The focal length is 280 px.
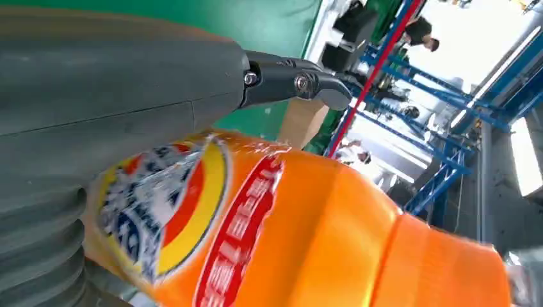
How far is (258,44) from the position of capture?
0.583 metres
